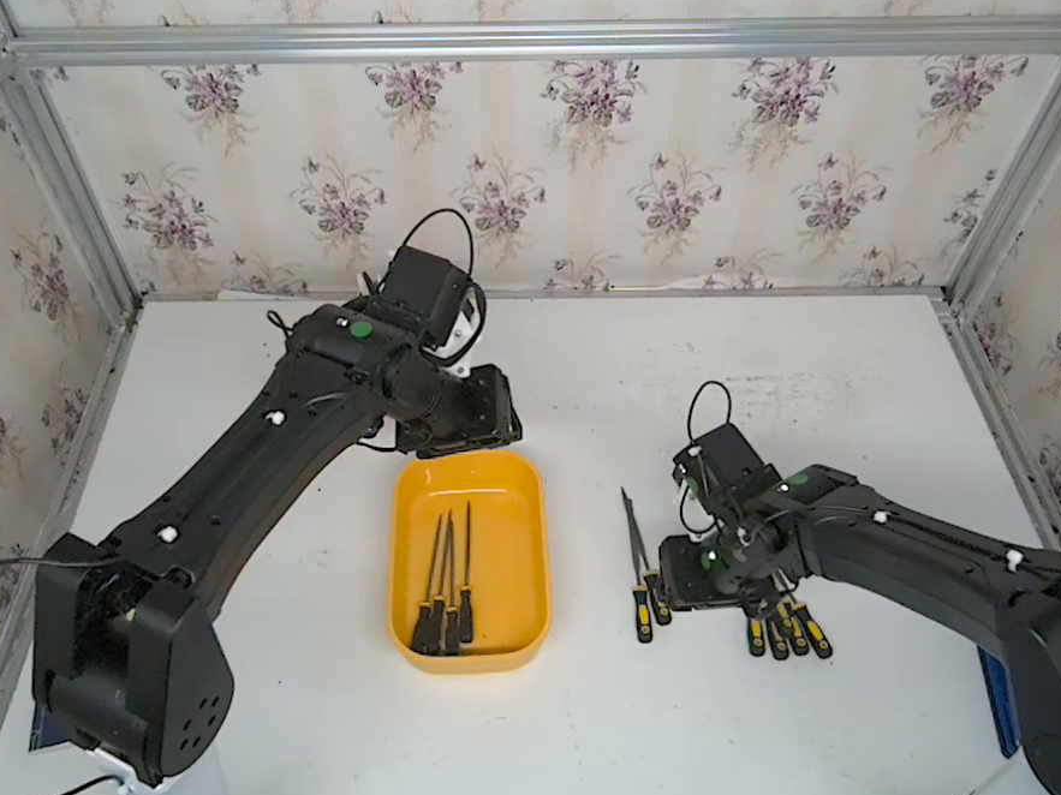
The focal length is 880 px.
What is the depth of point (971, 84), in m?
1.041
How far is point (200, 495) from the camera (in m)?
0.500
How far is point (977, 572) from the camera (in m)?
0.523
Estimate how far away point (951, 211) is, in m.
1.188
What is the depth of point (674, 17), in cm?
98.0
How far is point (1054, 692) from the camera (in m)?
0.462
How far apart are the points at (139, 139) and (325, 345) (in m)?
0.645
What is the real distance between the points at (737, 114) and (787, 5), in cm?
14.0
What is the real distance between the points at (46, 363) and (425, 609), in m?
0.579
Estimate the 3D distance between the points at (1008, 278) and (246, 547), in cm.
108.6
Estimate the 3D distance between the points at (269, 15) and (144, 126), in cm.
22.8
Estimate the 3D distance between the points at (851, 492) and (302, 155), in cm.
78.0
